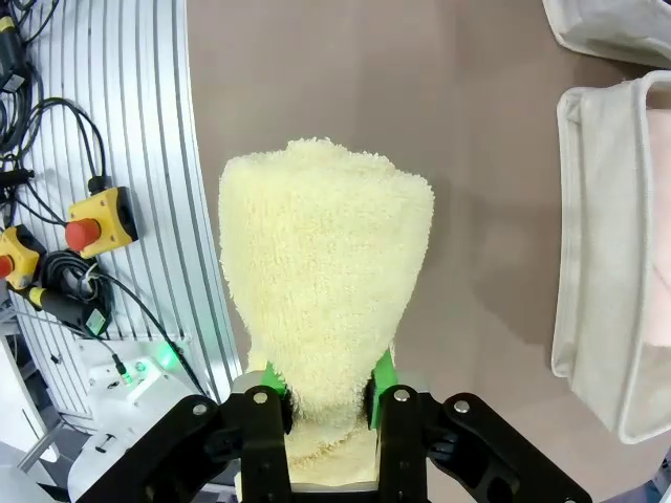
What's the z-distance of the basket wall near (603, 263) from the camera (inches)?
9.4 in
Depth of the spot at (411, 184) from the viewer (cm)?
11.3 cm
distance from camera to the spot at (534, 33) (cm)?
25.8 cm
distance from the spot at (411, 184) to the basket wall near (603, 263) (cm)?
22.1 cm
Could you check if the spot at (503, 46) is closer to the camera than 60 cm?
yes
